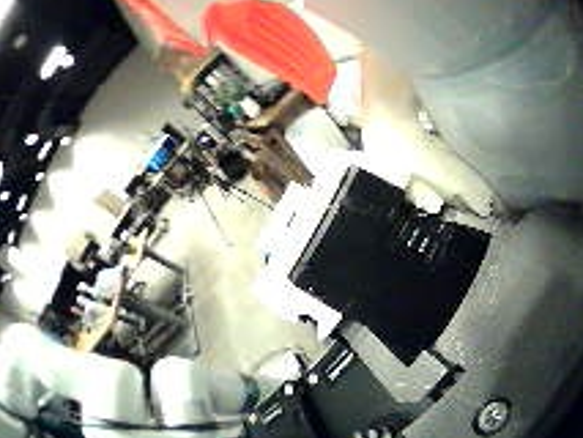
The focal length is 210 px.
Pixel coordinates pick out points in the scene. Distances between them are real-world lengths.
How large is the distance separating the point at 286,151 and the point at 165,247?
3296mm

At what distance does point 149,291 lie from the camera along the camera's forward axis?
2877mm

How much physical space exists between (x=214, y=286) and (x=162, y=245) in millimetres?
2399

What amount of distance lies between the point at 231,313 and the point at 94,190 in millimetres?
5631

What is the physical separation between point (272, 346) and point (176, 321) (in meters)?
0.985

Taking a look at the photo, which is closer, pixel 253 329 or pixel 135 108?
pixel 253 329

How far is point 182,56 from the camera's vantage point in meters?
1.471

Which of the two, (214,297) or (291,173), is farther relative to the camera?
(214,297)

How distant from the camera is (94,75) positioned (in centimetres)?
296.5

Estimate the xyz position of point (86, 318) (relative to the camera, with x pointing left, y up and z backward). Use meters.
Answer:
(1.526, -0.864, -1.041)

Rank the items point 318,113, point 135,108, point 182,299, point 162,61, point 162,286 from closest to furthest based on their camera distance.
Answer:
point 318,113
point 162,61
point 182,299
point 162,286
point 135,108

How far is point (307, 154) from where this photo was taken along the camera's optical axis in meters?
1.178

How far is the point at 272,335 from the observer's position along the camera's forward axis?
1350 millimetres

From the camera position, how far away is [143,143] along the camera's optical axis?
4383 mm

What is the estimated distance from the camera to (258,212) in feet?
7.761

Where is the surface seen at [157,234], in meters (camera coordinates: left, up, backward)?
(2.931, -0.411, -4.017)

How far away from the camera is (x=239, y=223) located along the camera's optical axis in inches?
96.89

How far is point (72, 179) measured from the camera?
12.154 ft

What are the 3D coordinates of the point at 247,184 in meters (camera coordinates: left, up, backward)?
(0.634, 0.495, -2.959)

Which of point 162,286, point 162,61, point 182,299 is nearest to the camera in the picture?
point 162,61

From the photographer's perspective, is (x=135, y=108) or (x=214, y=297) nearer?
(x=214, y=297)

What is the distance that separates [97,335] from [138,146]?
16.631 feet

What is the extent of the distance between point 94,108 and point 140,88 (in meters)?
1.488
